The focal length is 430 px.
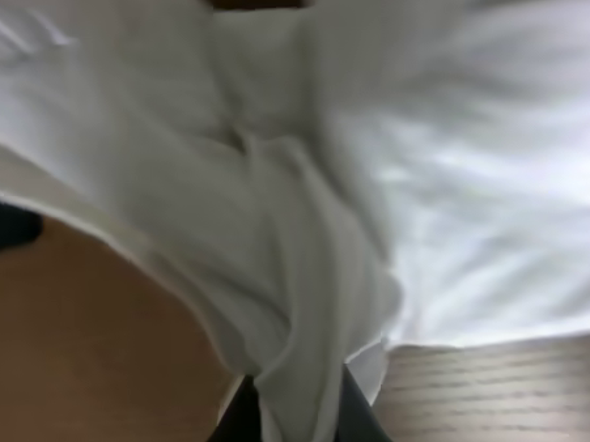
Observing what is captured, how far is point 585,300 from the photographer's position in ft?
0.549

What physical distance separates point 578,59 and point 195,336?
0.219m

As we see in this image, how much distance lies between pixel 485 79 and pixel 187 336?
0.198 m

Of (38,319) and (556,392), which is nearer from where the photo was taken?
(556,392)

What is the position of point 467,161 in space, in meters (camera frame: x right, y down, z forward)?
(0.063, -0.022, 0.155)

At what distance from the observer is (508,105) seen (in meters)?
0.147

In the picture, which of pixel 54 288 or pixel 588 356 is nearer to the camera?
pixel 588 356

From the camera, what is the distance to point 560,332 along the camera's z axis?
18.1 cm

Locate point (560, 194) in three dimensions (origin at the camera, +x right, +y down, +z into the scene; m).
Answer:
(0.098, -0.010, 0.155)

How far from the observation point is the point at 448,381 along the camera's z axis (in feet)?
0.668

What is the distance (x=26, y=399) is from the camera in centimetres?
29.5

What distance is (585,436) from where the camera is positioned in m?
0.190

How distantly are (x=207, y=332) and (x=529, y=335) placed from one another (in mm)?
157

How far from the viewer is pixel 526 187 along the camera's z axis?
0.510 feet

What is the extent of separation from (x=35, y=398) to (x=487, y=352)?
0.292 metres

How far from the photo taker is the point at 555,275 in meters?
0.165

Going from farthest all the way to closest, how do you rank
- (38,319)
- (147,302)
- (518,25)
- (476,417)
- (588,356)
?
(38,319) > (147,302) > (476,417) > (588,356) > (518,25)

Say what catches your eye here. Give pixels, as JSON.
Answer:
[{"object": "white cloth", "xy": [297, 313]}]
